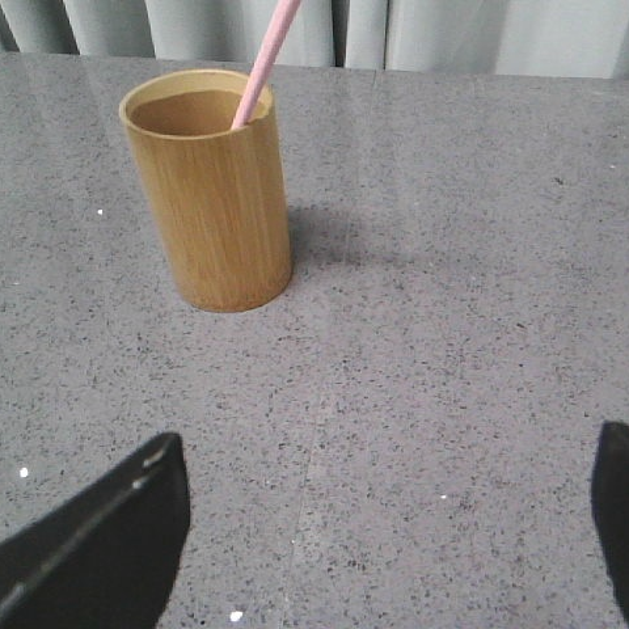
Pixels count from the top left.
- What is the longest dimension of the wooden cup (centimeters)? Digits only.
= 14.6
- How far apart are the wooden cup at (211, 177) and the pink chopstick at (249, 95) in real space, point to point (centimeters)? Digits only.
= 4.9
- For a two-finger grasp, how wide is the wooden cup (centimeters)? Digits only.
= 7.6
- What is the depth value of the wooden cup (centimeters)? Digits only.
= 34.3
